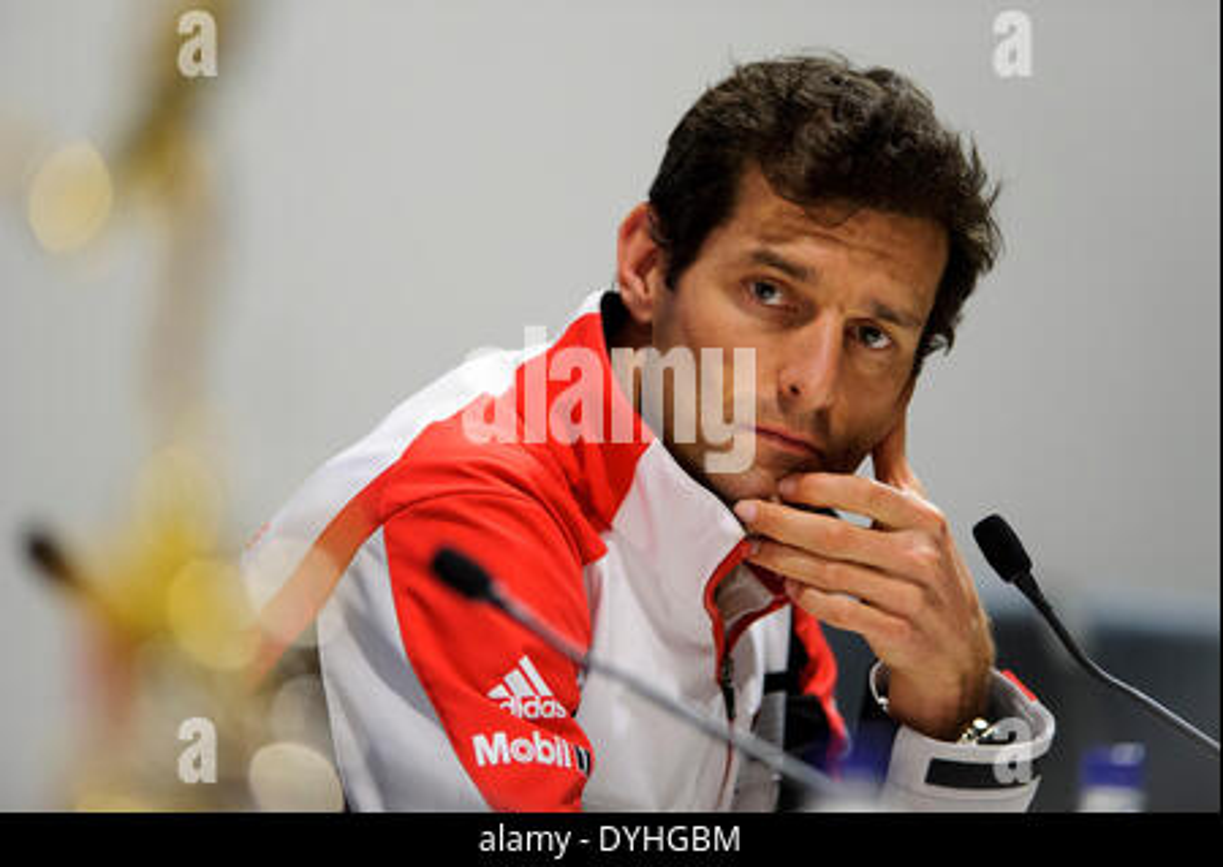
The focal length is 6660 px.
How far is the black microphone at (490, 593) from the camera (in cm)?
335.0
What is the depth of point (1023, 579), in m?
3.544
